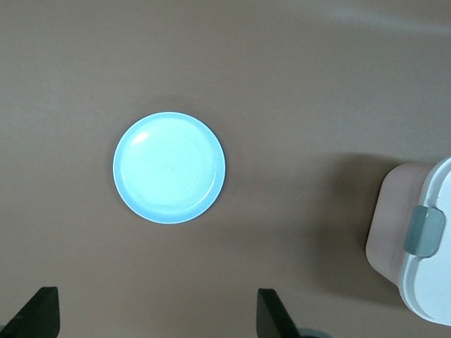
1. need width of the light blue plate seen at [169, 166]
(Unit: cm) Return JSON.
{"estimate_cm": 18.7}
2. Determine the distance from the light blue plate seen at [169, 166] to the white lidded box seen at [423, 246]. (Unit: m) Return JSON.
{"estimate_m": 0.377}
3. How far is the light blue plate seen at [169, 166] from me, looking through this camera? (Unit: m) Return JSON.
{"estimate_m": 0.571}
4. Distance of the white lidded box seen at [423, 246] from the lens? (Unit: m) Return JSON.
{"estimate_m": 0.431}
